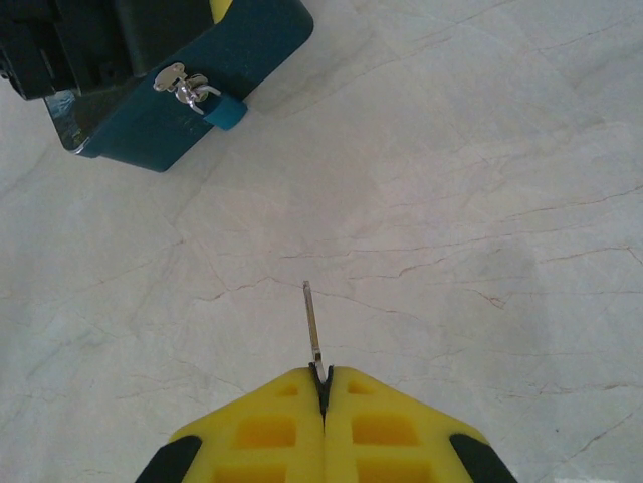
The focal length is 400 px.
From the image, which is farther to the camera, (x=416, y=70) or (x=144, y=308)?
(x=144, y=308)

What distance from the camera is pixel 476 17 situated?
0.735ft

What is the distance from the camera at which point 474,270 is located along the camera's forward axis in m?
0.218

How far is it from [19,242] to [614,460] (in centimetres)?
50.2

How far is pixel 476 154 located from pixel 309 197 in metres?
0.105

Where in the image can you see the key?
(312,327)

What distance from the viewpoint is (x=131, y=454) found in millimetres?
319

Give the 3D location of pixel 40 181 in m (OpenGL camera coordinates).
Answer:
(-0.273, 0.061, -0.387)

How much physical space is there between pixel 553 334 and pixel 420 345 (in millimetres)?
68

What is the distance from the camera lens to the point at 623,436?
0.187 metres

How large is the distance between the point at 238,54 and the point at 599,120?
0.680ft

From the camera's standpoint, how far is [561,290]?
20.1 centimetres

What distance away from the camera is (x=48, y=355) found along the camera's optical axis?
36.9 cm

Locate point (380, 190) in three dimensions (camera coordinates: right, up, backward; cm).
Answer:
(3.9, 3.2, -24.3)

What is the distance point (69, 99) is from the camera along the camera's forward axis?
255 millimetres

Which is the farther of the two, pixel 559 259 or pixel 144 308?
pixel 144 308

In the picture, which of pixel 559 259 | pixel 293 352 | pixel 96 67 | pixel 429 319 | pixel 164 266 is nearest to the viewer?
pixel 96 67

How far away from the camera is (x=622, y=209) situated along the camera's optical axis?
0.628 feet

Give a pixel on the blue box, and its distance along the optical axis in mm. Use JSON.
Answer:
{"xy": [263, 40], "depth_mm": 249}
